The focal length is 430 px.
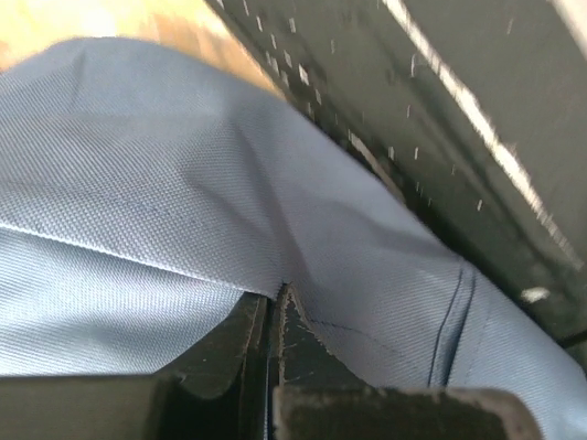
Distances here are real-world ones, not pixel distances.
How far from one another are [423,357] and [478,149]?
99mm

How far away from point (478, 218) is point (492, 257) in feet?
0.079

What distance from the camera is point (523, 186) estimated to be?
0.201 m

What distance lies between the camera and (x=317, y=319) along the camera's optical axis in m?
0.160

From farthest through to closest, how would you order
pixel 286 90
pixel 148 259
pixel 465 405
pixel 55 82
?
pixel 286 90 → pixel 55 82 → pixel 148 259 → pixel 465 405

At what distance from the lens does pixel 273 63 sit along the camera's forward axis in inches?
8.31

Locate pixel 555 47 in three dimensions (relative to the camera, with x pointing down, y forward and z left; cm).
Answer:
(-7.0, 17.3, -10.7)

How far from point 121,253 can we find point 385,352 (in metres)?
0.104

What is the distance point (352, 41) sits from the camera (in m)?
0.195

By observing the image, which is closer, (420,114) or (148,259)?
(148,259)

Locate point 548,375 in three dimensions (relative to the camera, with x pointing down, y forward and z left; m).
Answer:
(0.073, 0.197, -0.119)

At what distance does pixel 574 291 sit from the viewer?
218 millimetres

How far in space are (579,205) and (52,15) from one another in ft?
0.941

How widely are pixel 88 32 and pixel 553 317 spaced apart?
0.966ft

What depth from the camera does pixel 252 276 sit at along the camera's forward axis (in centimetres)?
13.2

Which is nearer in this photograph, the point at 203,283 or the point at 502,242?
the point at 203,283

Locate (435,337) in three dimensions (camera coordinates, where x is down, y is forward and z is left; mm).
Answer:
(49, 176, -59)

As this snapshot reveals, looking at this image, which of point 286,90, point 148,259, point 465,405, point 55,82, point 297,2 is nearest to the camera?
point 465,405

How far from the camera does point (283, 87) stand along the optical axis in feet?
0.706

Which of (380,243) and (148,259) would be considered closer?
(148,259)

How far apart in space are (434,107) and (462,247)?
7.6cm

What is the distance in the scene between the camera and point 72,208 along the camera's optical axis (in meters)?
0.121

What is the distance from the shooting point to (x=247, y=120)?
0.178 metres
